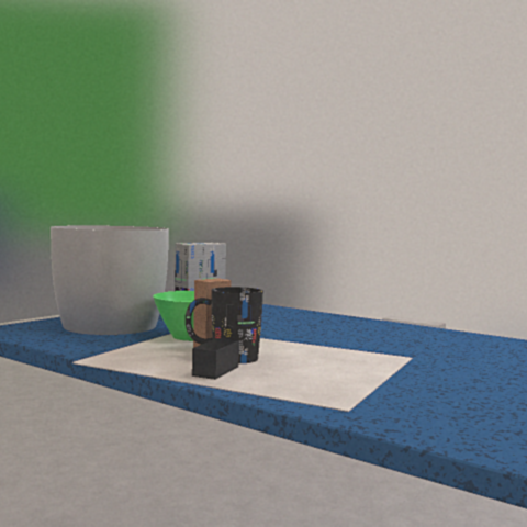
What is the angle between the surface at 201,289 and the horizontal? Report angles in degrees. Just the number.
90
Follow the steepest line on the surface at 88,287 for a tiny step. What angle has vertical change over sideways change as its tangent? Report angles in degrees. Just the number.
84
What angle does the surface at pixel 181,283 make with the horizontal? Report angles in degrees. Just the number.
90
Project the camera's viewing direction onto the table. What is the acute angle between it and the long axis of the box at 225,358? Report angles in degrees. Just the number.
21
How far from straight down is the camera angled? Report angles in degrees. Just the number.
85
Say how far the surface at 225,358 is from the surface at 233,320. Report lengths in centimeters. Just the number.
7
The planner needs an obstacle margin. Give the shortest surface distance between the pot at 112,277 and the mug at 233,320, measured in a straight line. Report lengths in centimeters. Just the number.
19
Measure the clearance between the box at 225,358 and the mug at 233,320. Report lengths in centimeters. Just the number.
1
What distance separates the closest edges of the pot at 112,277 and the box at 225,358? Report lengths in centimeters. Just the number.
26
